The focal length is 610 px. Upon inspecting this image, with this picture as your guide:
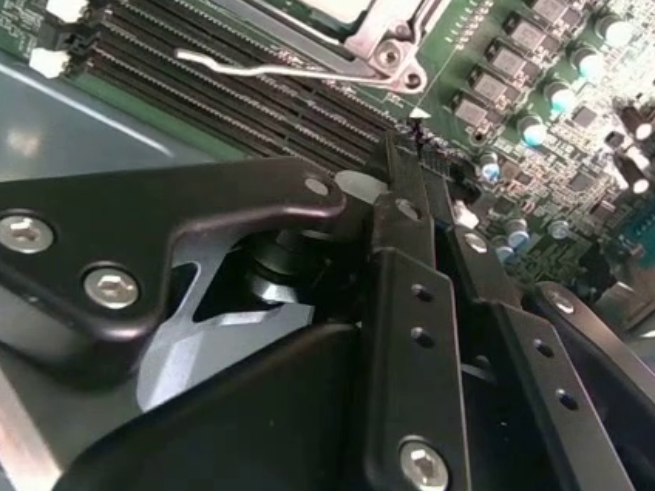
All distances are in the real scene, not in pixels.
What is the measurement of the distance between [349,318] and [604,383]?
0.04m

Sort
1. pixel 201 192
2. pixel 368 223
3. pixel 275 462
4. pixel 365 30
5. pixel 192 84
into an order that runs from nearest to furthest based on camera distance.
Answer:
1. pixel 275 462
2. pixel 201 192
3. pixel 368 223
4. pixel 365 30
5. pixel 192 84

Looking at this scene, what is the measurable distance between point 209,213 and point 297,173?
25 millimetres

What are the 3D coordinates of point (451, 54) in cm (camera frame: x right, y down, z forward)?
(4.1, -6.3, 19.8)

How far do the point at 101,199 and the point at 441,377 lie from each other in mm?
52

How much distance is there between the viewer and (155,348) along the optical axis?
0.281ft

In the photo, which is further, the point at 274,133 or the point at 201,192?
the point at 274,133

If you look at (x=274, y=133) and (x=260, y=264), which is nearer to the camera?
(x=260, y=264)

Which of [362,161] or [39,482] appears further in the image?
[362,161]

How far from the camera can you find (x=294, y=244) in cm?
10.9

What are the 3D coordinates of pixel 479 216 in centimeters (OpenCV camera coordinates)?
(5.7, -1.1, 22.8)

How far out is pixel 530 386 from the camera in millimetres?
83

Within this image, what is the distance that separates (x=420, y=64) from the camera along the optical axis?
0.20m

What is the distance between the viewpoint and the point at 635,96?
0.20 meters

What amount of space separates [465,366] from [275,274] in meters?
0.04

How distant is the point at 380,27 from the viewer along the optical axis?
0.19m

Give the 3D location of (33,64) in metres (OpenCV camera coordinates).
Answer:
(-0.092, -0.057, 0.192)

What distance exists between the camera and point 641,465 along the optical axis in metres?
0.09

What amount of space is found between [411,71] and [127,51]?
9.6 cm

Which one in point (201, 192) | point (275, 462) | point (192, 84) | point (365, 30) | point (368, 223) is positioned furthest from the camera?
point (192, 84)

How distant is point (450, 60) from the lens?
0.20m

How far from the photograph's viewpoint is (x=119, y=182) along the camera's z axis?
0.09 m

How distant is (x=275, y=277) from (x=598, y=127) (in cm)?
15.1
